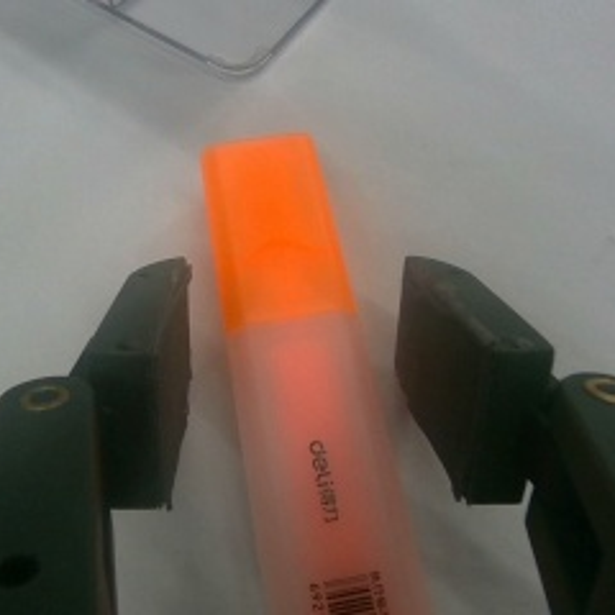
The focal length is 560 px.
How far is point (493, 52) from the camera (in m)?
0.14
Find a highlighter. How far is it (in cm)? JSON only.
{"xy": [295, 372], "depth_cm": 9.4}
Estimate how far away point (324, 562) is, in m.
0.08
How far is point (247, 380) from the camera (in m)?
0.10
